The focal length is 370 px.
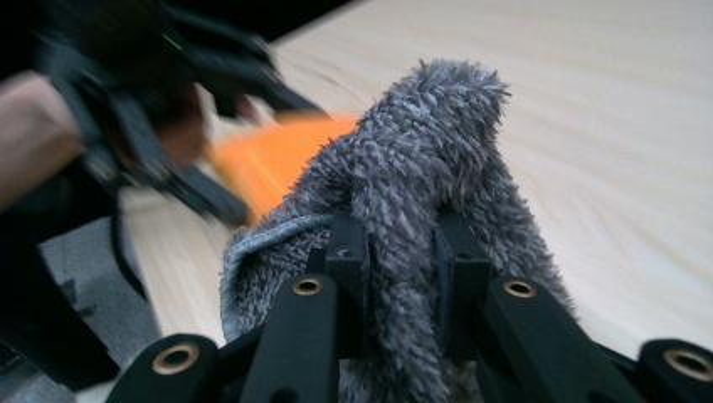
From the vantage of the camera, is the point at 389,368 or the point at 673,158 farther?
the point at 673,158

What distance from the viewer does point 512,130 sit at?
0.279m

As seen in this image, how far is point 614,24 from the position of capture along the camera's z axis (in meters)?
0.346

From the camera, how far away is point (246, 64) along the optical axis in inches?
7.65

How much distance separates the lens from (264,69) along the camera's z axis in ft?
0.643

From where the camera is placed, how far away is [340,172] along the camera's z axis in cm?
8.9

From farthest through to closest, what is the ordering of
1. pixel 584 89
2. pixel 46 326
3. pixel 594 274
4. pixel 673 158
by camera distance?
pixel 46 326 → pixel 584 89 → pixel 673 158 → pixel 594 274

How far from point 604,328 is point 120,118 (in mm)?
250

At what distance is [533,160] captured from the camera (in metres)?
0.253

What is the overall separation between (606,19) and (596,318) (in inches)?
12.87

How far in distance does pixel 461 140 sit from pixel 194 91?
0.581 ft

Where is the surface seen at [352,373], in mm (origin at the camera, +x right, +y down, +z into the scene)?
(-1, 37, 78)

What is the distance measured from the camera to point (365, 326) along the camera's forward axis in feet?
0.244

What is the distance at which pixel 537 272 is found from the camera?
3.72 inches

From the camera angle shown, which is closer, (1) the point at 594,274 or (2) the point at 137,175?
(2) the point at 137,175

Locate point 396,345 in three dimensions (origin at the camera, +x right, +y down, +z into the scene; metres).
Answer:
(0.008, 0.028, 0.071)

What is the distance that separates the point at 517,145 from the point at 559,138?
0.095ft

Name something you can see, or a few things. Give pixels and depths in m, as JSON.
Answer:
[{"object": "grey cloth", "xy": [419, 168], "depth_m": 0.081}]
